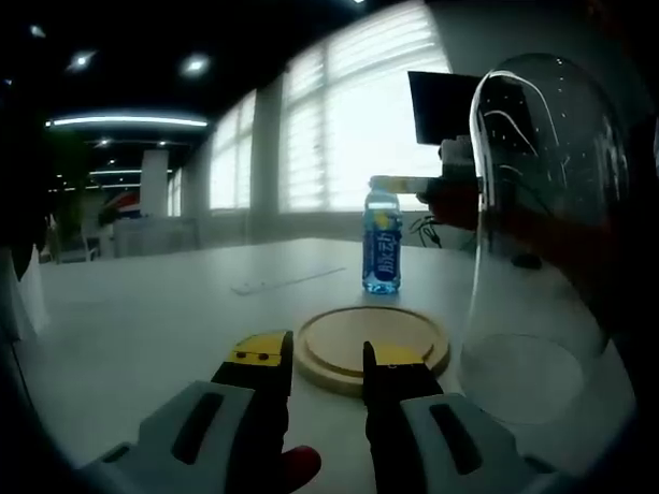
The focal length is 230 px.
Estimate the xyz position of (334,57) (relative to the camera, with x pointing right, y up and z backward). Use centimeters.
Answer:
(4.1, 188.0, -168.3)

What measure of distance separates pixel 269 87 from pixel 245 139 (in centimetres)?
82.2

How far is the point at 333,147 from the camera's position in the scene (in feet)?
5.979

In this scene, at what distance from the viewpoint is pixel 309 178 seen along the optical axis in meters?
2.052

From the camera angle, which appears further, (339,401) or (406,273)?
(406,273)

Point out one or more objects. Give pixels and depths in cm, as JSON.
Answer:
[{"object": "Mizone bottle", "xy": [382, 247], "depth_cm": 39.1}, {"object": "white table", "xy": [146, 321], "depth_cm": 24.9}]

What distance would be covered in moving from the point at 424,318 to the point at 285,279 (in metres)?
0.341

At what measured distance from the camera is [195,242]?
0.945 metres

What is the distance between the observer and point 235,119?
3073 mm

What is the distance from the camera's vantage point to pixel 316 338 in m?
0.232

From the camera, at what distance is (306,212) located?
2108 millimetres

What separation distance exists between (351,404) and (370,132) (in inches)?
69.31

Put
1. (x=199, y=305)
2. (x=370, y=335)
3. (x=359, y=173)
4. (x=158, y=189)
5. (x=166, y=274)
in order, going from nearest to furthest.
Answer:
(x=370, y=335)
(x=199, y=305)
(x=166, y=274)
(x=359, y=173)
(x=158, y=189)

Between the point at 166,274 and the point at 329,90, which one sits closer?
the point at 166,274

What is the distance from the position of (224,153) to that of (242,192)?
3.709 feet

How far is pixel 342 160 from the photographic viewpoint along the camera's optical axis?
1780 mm

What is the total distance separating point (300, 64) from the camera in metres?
2.019

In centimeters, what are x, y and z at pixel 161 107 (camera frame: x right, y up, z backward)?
(-269.0, 216.2, -235.0)
